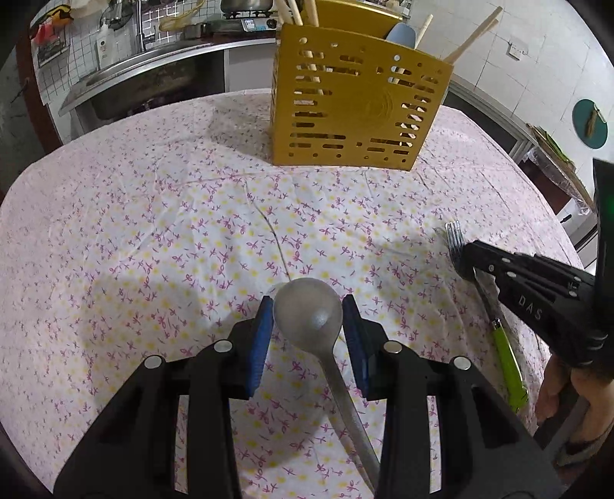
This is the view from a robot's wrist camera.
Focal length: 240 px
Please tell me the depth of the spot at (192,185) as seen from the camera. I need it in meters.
0.182 meters from the camera.
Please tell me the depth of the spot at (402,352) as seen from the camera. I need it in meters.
0.072 meters from the camera.
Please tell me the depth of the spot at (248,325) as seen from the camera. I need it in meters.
0.093 meters from the camera.
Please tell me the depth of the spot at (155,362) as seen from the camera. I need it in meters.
0.062 meters from the camera.
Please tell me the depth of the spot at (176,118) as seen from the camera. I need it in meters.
0.244 meters from the camera.
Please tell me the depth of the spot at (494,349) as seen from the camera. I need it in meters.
0.132 meters from the camera.
